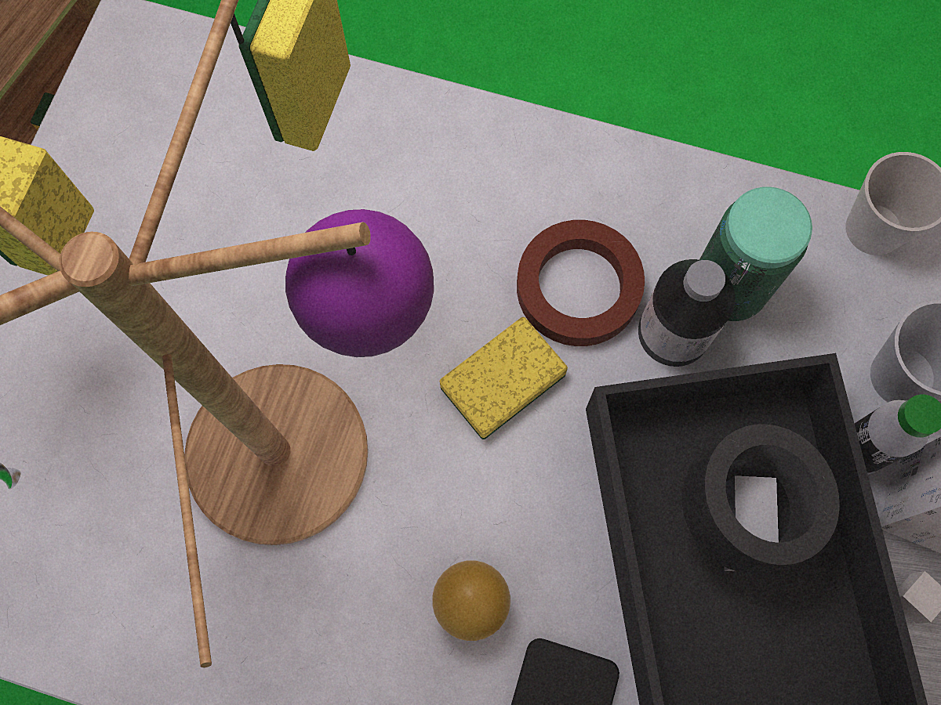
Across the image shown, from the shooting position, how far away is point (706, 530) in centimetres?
77.6

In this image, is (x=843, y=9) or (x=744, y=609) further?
(x=843, y=9)

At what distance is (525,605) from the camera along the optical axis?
33.33 inches

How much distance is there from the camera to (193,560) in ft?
1.558

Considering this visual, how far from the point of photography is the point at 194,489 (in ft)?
2.832

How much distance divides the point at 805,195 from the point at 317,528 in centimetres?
54.3

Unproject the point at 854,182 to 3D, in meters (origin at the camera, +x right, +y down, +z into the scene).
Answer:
(0.636, -0.283, 1.680)

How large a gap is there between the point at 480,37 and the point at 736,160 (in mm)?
914

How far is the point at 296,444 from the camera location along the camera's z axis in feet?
2.868

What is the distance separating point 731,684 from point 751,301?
0.316m

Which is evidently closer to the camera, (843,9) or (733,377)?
(733,377)

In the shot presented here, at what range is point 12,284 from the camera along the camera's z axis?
935 millimetres

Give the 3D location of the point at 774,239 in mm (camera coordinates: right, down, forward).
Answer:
(237, -88, 790)

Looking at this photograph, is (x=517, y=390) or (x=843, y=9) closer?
(x=517, y=390)

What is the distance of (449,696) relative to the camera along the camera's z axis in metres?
0.826

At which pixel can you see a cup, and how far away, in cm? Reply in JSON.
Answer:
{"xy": [898, 200], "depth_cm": 92.8}

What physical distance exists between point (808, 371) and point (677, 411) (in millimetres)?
115

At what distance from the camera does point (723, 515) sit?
2.498ft
